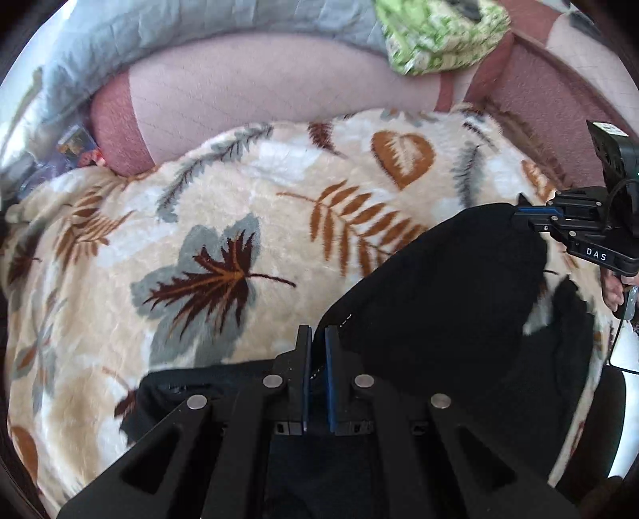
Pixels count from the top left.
<question>Depth difference? the spot at pixel <297, 140> vs. the spot at pixel <480, 308>. I need it in centimeters. Digits only.</question>
<answer>14.2</answer>
<question>From where this photo was taken, how far away is the spot at pixel <172, 107>? I need it in centimeters. Digits only.</question>
<answer>26.0</answer>
<question>From where the camera stands, is the spot at pixel <439, 145> or the spot at pixel <146, 276> closer?</question>
<answer>spot at pixel <146, 276></answer>
<question>What depth would a depth sensor at the camera report for the spot at pixel <484, 109>? I need it in centimeters. Digits only.</question>
<answer>46.5</answer>
<question>How far into the scene is the spot at pixel <207, 108>, counting from the camera? I need it in centimeters. Digits only.</question>
<answer>28.9</answer>
<question>how far the spot at pixel <480, 308> from the spot at pixel <172, 107>
I need it in centimeters. Digits only.</question>
<answer>45.9</answer>
<question>What's the spatial distance between the spot at pixel <146, 276> and the spot at pixel <207, 108>? I need it in centimeters. Digits only.</question>
<answer>26.6</answer>
